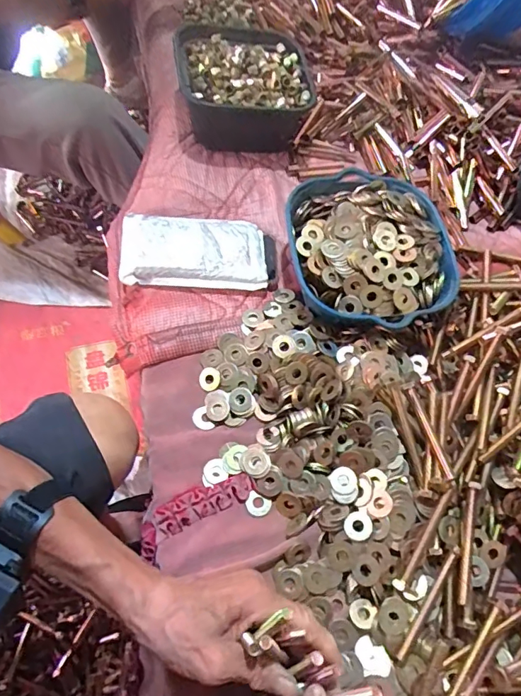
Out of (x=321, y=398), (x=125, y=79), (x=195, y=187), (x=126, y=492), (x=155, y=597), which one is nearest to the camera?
(x=155, y=597)

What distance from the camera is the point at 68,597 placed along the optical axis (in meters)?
0.787

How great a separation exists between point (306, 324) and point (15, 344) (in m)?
0.700

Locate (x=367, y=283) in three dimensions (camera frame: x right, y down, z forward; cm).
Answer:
(11.2, -6.7, 49.3)

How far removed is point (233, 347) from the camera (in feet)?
1.689

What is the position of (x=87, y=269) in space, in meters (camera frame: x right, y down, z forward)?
(-0.385, -0.174, 1.044)

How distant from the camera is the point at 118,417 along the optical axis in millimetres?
462

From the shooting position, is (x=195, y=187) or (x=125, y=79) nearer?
(x=195, y=187)

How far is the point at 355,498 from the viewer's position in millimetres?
442

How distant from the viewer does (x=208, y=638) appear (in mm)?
332

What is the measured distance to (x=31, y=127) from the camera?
0.680 m

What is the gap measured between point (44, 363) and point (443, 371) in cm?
76.8

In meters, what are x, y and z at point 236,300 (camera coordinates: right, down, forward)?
(-0.028, -0.054, 0.535)

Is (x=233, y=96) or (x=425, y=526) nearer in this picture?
(x=425, y=526)

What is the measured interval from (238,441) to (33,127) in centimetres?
55.6

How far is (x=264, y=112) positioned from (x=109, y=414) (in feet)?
1.317

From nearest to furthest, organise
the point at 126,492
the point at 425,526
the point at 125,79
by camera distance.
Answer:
the point at 425,526 → the point at 126,492 → the point at 125,79

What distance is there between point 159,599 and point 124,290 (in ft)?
1.021

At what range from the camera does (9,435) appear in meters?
0.423

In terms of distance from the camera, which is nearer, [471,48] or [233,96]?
[233,96]

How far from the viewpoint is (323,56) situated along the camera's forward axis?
72.7cm

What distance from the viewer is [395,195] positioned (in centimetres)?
55.8

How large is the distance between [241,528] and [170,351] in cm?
19.4
